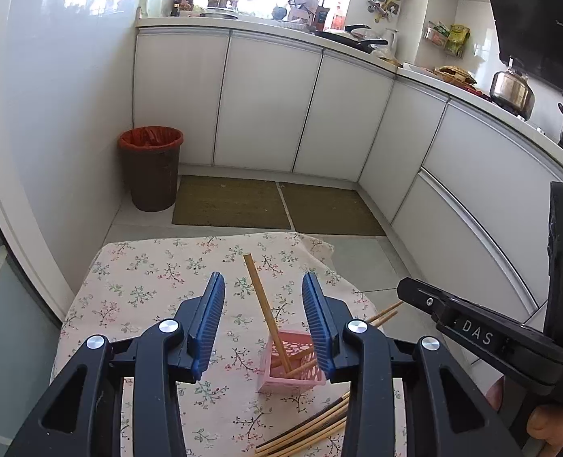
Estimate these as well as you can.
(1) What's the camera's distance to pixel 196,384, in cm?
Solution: 31.1 centimeters from the camera.
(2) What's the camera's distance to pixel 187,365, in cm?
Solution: 6.8 centimeters from the camera.
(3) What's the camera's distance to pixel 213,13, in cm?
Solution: 95.1 centimeters from the camera.
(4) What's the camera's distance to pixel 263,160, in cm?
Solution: 121.1 centimeters from the camera.
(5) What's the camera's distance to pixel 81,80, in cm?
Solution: 42.0 centimeters from the camera.
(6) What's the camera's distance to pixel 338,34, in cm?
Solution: 96.8 centimeters from the camera.
